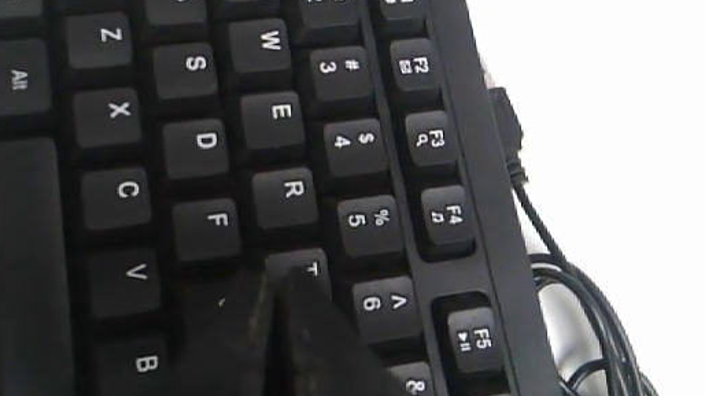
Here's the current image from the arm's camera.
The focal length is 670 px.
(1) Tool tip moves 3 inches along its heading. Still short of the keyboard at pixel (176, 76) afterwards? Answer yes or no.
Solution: no
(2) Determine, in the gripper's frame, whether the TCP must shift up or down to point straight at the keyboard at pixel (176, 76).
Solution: up
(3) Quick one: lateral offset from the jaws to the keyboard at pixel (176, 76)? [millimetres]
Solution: left 23 millimetres
